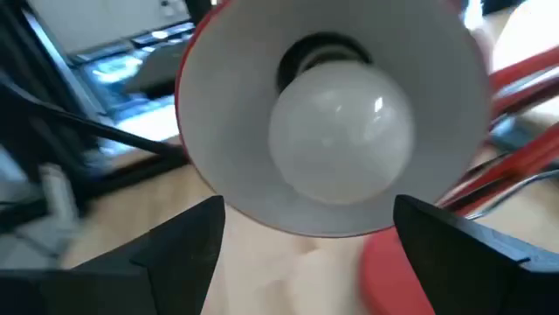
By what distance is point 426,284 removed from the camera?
3.36 inches

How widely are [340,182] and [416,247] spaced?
0.116 feet

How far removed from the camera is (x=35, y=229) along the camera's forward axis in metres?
0.583

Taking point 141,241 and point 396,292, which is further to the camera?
point 396,292

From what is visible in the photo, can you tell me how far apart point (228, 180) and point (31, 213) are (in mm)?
708

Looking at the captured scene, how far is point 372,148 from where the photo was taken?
106 mm

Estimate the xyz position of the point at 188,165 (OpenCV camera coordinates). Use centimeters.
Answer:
(-21.5, 1.7, 63.5)

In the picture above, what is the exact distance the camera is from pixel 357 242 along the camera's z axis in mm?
364

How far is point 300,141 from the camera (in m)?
0.110

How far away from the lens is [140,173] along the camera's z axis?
62.8 cm

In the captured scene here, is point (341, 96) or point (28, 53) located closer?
point (341, 96)

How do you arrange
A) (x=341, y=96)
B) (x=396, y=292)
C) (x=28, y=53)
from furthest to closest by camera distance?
(x=28, y=53), (x=396, y=292), (x=341, y=96)

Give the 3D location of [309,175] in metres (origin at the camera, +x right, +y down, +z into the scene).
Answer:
(0.011, 0.007, 0.113)

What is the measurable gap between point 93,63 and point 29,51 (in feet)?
1.434

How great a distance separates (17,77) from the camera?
2.060 metres

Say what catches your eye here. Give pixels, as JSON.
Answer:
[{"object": "red lamp shade", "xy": [218, 189]}]

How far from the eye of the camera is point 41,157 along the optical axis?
0.537 metres

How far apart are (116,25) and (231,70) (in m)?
2.783
